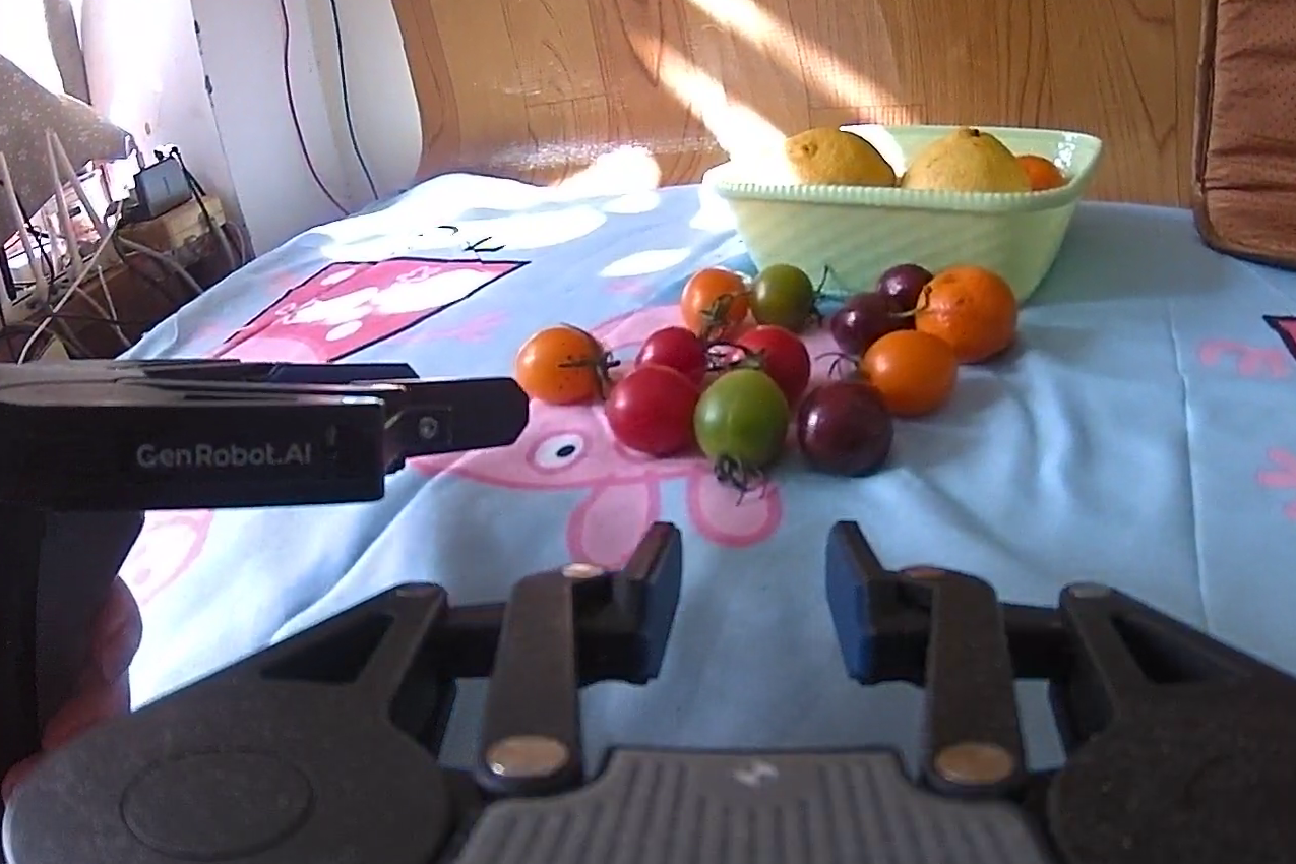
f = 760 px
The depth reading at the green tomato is 22.5 cm.
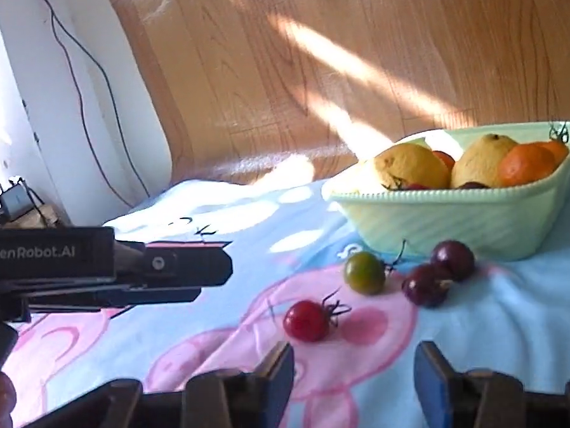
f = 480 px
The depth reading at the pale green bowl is 28.1 cm.
